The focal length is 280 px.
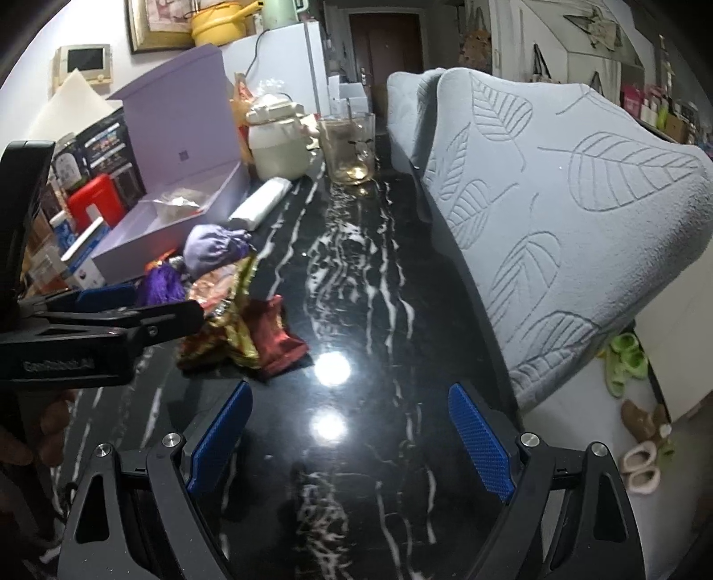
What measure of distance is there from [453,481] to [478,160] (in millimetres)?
364

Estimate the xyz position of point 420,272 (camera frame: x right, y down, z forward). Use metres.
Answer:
(0.065, -0.030, 0.249)

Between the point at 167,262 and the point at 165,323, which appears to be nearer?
the point at 165,323

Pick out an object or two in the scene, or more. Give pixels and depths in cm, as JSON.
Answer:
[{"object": "pouch", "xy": [213, 249], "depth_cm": 25.5}, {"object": "packet", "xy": [236, 330], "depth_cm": 18.0}]

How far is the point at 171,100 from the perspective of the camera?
30.6 cm

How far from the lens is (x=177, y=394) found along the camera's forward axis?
0.181 meters

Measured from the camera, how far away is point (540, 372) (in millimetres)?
183

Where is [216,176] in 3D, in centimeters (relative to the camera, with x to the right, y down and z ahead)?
(-24.9, -23.9, 42.9)

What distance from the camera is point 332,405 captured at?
17.0cm

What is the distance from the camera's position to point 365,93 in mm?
673

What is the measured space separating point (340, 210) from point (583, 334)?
0.307 metres

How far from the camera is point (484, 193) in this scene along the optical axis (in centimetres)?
29.9

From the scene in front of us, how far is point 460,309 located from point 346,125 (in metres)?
0.298

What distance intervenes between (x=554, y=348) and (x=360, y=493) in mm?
177

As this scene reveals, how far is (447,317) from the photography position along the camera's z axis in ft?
0.689

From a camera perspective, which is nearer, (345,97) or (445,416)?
(445,416)

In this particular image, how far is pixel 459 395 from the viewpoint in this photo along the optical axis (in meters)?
0.106

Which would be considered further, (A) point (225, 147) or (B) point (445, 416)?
(A) point (225, 147)
